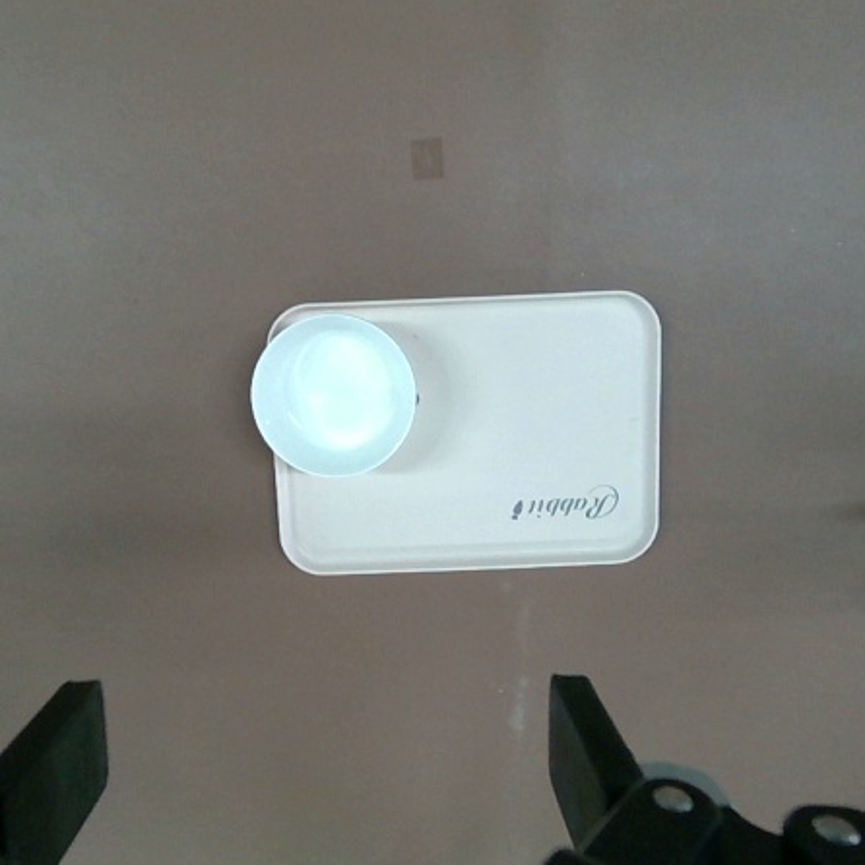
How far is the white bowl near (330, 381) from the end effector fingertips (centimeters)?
About 42.3 cm.
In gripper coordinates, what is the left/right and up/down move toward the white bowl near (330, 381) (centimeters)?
2.7 cm to the left, 4.6 cm up.
